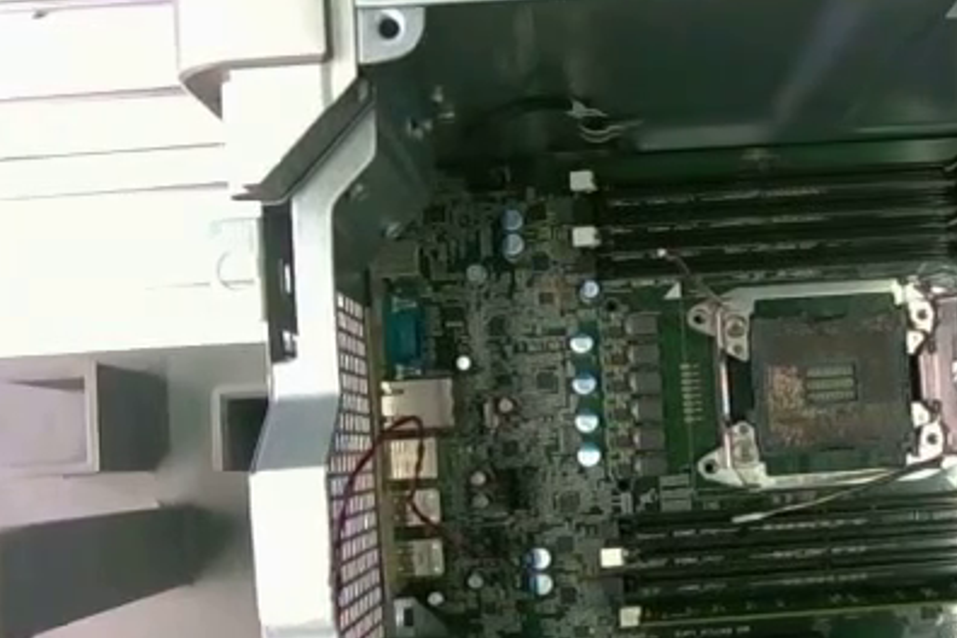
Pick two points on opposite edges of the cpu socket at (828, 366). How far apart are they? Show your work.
True span ≈ 7.4 cm
Opposite edges: (822, 284), (838, 481)
Apparent span = √((838 - 822)² + (481 - 284)²) = 198 px
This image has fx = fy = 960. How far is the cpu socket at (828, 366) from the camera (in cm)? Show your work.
Distance = focal length × true span / apparent span = 960 × 7.4 / 198 = 35.9 cm
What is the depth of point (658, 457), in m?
0.353
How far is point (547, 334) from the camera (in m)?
0.358
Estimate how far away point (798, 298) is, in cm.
35.9
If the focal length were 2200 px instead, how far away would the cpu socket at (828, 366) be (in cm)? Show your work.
Distance = focal length × true span / apparent span = 2200 × 7.4 / 198 = 82.2 cm
